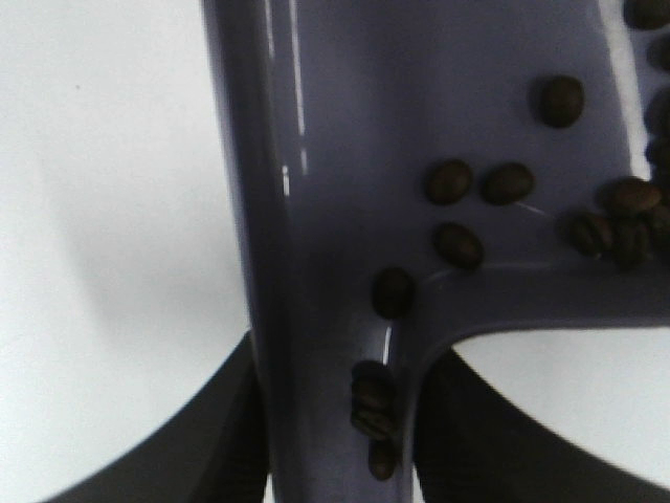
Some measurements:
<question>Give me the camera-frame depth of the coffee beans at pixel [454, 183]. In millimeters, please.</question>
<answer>111 mm</answer>
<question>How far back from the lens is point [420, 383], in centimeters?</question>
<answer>10.5 cm</answer>
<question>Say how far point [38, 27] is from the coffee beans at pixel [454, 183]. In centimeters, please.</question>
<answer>9.8 cm</answer>
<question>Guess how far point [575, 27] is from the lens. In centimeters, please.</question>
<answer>10.1 cm</answer>
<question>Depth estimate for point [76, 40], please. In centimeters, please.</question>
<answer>11.5 cm</answer>
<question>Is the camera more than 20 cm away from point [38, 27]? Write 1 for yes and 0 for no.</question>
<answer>0</answer>
